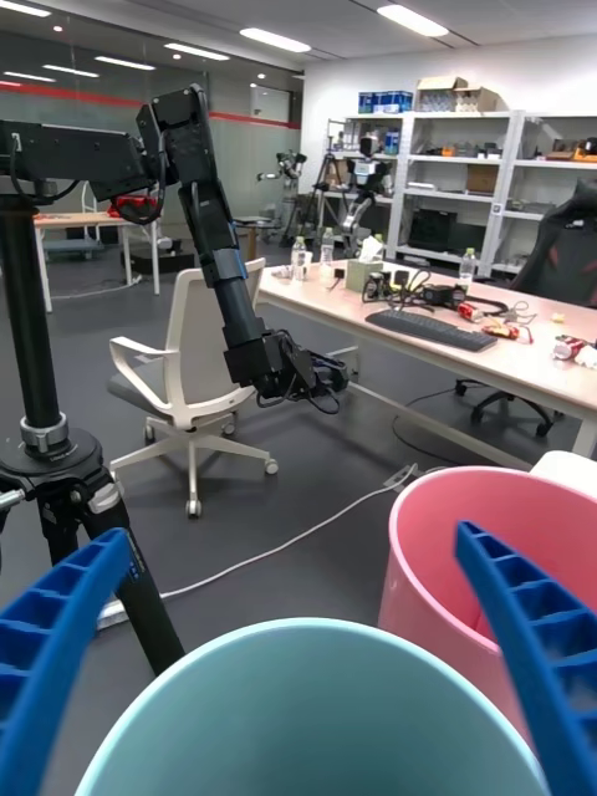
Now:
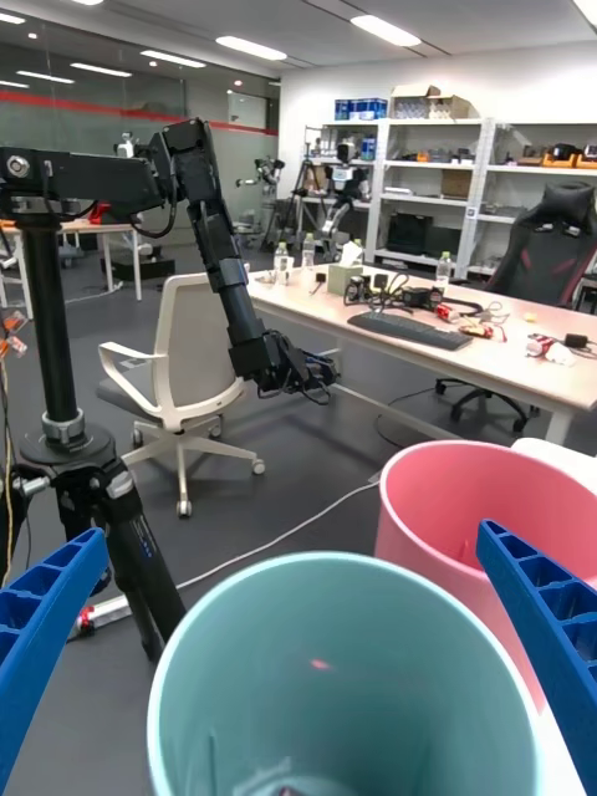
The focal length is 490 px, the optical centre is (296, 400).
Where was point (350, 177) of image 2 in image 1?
[372, 171]
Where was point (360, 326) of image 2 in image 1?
[378, 324]
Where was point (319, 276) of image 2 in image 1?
[337, 272]
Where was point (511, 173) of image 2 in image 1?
[540, 168]
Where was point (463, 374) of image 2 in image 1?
[485, 377]
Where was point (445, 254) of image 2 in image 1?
[470, 251]
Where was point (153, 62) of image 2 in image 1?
[177, 55]
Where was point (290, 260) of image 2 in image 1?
[308, 255]
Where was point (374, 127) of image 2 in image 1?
[399, 120]
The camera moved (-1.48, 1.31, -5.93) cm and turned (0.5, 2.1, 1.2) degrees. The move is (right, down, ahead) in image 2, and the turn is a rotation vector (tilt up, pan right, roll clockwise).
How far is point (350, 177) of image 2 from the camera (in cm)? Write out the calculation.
Same point in image 1: (372, 171)
Lens distortion: small
Without the rotation = (372, 171) rotated by (-0.5, -2.1, -1.2) degrees = (349, 176)
Parallax in x = 349 − 350 = -1 px, too small to triangulate
Estimated depth ≈ 541.8 cm
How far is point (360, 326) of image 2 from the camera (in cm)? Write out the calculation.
Same point in image 1: (378, 324)
Lens distortion: small
Without the rotation = (378, 324) rotated by (-0.5, -2.1, -1.2) degrees = (358, 327)
Parallax in x = 358 − 360 = -2 px, too small to triangulate
Estimated depth ≈ 179.8 cm
